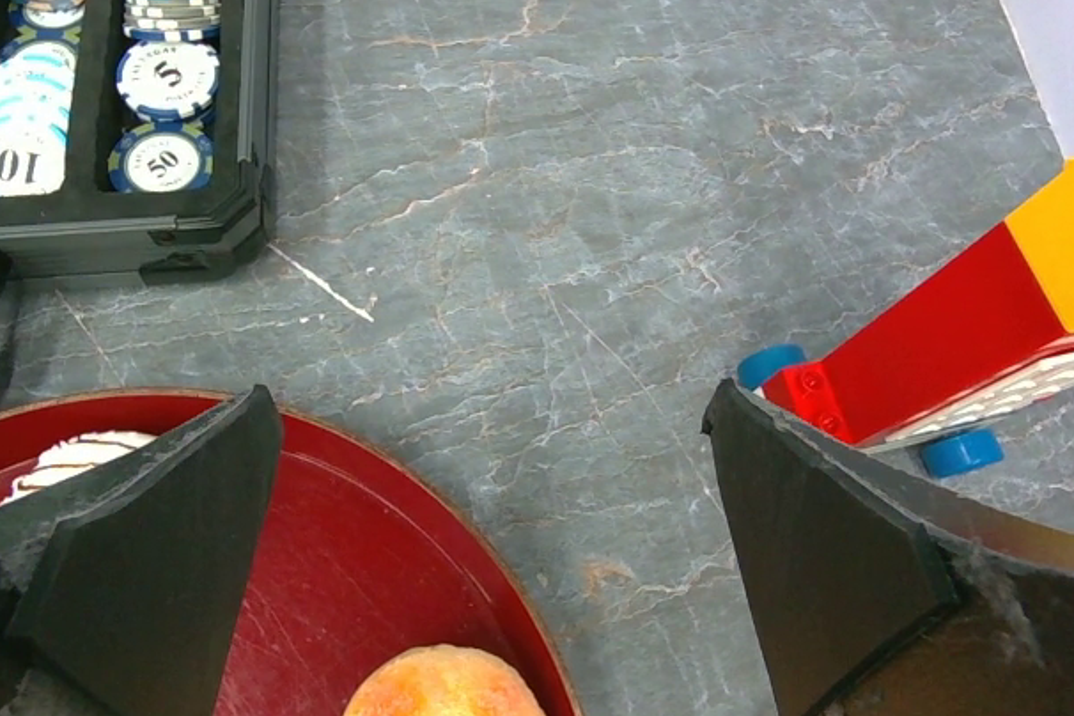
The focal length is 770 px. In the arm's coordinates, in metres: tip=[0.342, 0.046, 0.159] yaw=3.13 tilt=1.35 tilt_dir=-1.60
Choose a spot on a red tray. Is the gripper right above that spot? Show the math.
Red tray: at (339, 599)
Going straight down, the gripper lands at: (466, 528)
Error right in the image ≈ -0.043 m
Error up in the image ≈ -0.020 m
Image right, in the arm's axes = (cos(yaw), sin(yaw)) = (cos(3.13), sin(3.13)) = (-1.000, 0.012)
Image up, in the arm's axes = (-sin(yaw), cos(yaw)) = (-0.012, -1.000)
Move = error right * image right + error up * image up = -0.043 * (-1.000, 0.012) + (-0.020) * (-0.012, -1.000) = (0.043, 0.019) m
New position = tip + move = (0.342, 0.046) + (0.043, 0.019) = (0.385, 0.065) m
Distance to move = sqrt(0.043^2 + 0.019^2) = 0.047 m
Lined up (within 0.02 m)? 0.047 >= 0.02, so no
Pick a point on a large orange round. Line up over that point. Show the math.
Large orange round: at (445, 697)
Going straight down, the gripper lands at: (466, 528)
Error right in the image ≈ -0.006 m
Error up in the image ≈ -0.051 m
Image right, in the arm's axes = (cos(yaw), sin(yaw)) = (cos(3.13), sin(3.13)) = (-1.000, 0.012)
Image up, in the arm's axes = (-sin(yaw), cos(yaw)) = (-0.012, -1.000)
Move = error right * image right + error up * image up = -0.006 * (-1.000, 0.012) + (-0.051) * (-0.012, -1.000) = (0.007, 0.051) m
New position = tip + move = (0.342, 0.046) + (0.007, 0.051) = (0.349, 0.097) m
Distance to move = sqrt(0.007^2 + 0.051^2) = 0.051 m
Lined up to begin with (within 0.02 m)? 0.051 >= 0.02, so no
